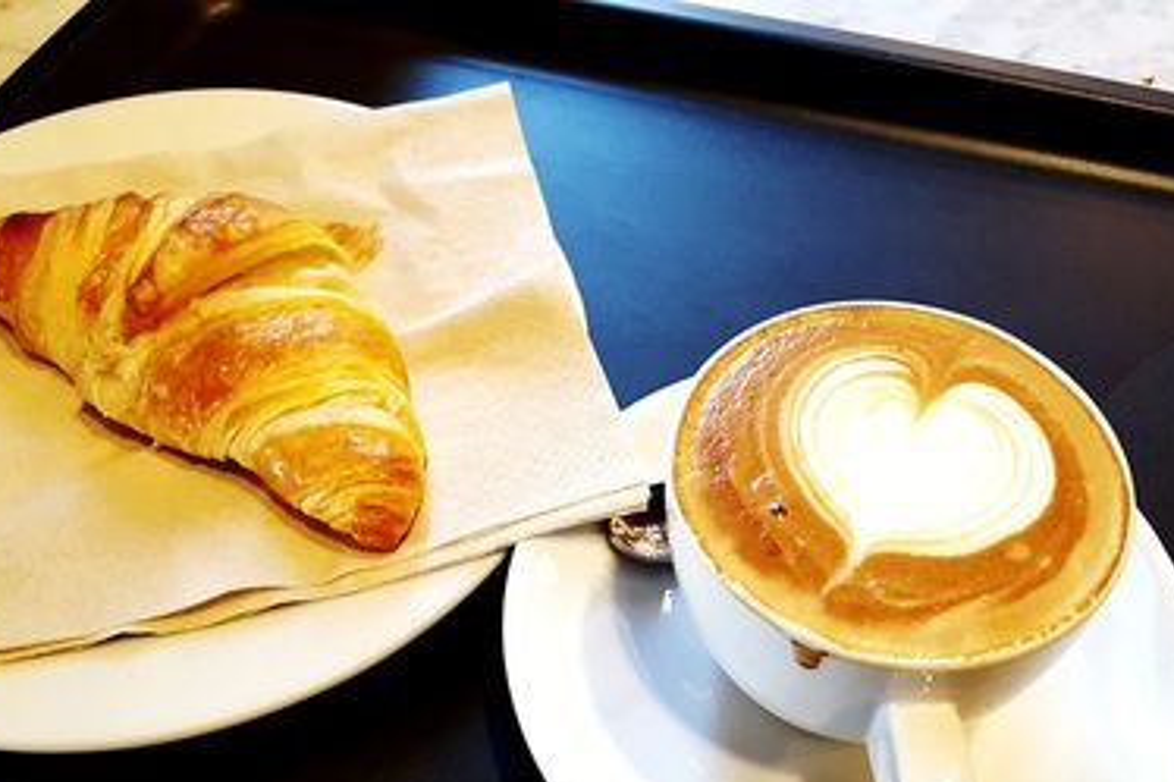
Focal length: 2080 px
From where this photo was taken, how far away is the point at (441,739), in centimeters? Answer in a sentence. The point at (441,739) has a depth from the camera of 45.9 centimeters.
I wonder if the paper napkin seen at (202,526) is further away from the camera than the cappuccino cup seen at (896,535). yes
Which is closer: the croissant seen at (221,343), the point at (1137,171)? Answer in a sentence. Between the croissant seen at (221,343) and the point at (1137,171), the one more in the foreground is the croissant seen at (221,343).
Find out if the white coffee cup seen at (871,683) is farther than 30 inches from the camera no
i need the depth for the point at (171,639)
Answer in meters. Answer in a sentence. The depth of the point at (171,639) is 0.455 meters.
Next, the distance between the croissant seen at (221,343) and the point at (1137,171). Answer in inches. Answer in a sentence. Measured in 3D, the distance from the croissant seen at (221,343) to the point at (1137,171) is 10.3 inches.
